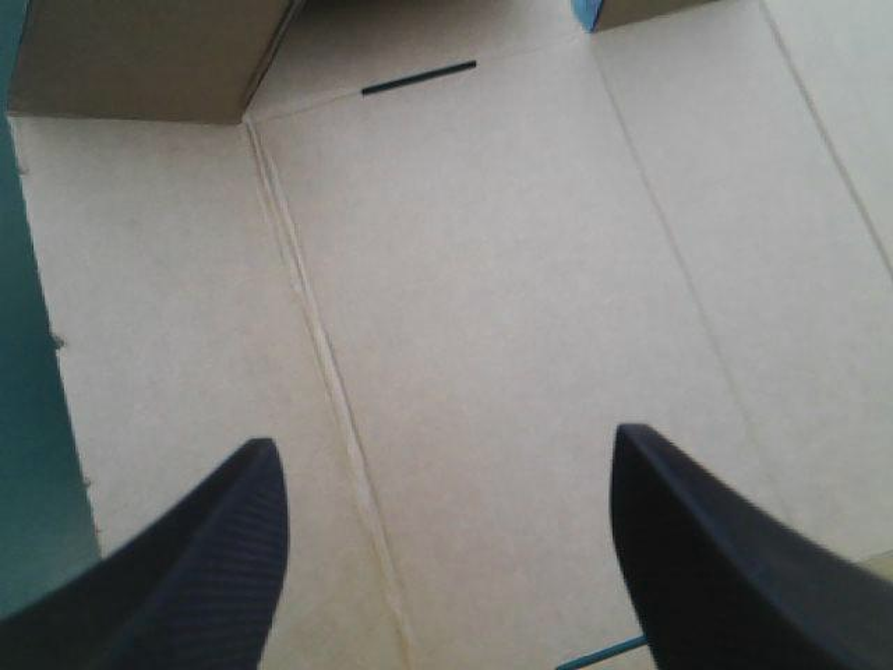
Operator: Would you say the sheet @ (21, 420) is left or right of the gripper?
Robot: left
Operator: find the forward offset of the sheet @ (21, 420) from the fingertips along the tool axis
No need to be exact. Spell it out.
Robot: seventeen centimetres
